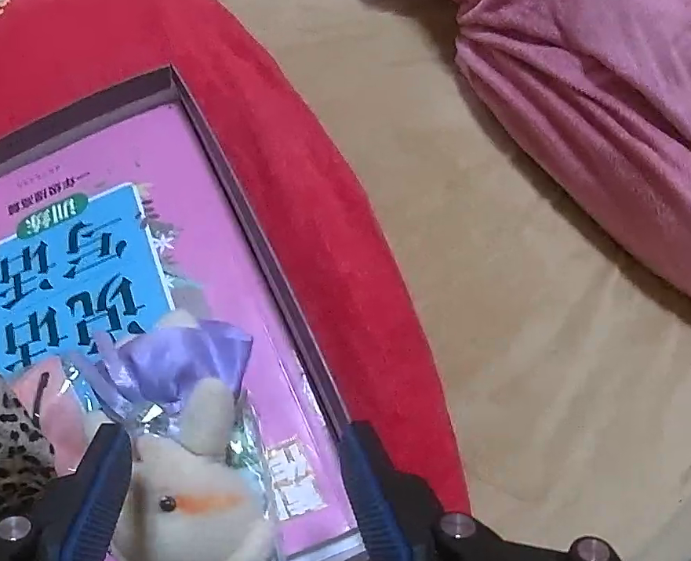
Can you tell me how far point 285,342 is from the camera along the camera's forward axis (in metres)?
0.218

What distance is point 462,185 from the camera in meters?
0.280

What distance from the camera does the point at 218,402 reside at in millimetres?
148

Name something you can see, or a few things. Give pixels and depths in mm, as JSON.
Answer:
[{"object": "red floral blanket", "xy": [88, 20], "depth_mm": 373}]

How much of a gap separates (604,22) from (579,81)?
1.67 inches

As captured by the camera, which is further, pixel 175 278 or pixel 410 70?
pixel 410 70

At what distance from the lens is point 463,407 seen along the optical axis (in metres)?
0.216

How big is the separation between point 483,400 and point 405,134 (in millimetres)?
173

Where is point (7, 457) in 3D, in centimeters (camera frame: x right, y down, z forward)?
(-10.9, 5.9, 12.1)

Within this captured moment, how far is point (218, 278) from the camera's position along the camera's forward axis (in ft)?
0.770

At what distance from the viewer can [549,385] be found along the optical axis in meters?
0.224

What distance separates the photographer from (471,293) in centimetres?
24.5

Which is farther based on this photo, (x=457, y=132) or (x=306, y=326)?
(x=457, y=132)

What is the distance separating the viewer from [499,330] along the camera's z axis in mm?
236

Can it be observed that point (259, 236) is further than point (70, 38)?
No

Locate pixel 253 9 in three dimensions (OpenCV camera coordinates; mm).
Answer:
(-73, -256, 393)

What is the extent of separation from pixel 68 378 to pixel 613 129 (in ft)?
0.997

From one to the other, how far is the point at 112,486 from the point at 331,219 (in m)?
0.178
